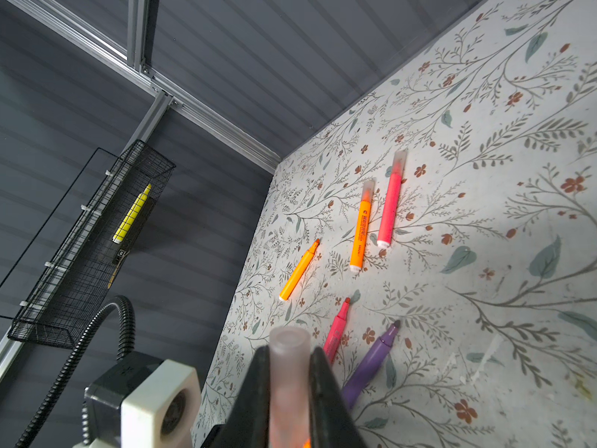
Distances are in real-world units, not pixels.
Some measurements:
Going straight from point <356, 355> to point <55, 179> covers 69.3cm.
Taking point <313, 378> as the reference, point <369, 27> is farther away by 37.8cm.
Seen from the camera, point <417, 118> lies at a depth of 36.8cm.
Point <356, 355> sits 29.2cm from the camera.
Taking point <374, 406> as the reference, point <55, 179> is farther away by 28.8cm.
